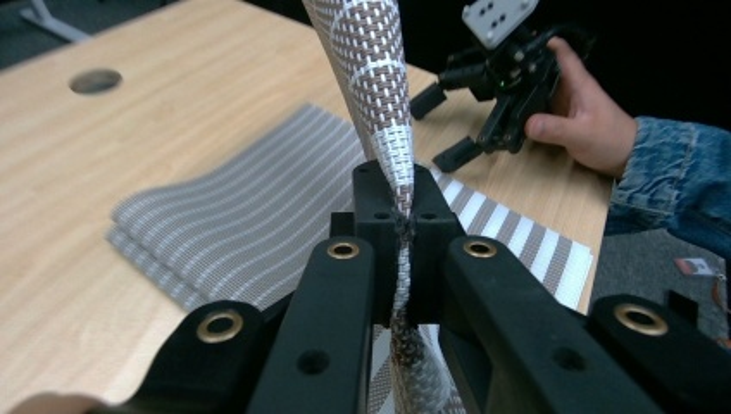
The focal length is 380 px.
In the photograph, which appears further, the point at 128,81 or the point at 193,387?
the point at 128,81

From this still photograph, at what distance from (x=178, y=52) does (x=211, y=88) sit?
8.9cm

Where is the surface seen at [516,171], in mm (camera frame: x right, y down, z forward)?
(148, -35, 367)

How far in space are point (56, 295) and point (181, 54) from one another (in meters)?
0.314

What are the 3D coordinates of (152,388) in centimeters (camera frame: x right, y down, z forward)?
(-2.9, 2.4, 5.0)

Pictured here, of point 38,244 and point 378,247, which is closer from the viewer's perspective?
point 378,247

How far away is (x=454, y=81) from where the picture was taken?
1.215 feet

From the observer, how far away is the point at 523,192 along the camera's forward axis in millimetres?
349

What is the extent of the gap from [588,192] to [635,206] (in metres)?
0.040

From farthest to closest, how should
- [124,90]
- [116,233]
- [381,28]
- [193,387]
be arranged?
[124,90] → [116,233] → [381,28] → [193,387]

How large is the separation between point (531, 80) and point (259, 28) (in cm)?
36.8

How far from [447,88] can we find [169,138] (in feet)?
0.903

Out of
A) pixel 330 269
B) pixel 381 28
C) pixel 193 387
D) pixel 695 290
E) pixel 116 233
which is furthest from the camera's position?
pixel 695 290

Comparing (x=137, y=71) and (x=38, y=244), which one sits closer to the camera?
(x=38, y=244)

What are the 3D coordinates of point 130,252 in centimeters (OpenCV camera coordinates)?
(-16.5, 3.2, 26.0)

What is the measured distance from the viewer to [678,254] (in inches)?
45.60

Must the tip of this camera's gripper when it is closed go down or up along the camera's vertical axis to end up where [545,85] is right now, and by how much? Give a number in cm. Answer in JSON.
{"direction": "up", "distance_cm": 9.7}

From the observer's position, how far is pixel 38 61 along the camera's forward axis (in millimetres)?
414

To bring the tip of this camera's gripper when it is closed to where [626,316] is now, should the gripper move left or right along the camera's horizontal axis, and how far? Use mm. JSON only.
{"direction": "right", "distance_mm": 39}

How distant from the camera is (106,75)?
0.408 metres

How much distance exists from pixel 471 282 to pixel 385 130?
0.160 feet

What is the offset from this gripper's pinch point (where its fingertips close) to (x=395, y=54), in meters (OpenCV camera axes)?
(0.003, -0.036, -0.008)

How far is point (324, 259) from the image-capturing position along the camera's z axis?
7.5cm

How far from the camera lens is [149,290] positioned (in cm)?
25.7

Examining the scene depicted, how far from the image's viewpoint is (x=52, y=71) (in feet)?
1.326

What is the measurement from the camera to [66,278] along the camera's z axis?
25.8cm

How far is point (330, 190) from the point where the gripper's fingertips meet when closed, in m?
0.221
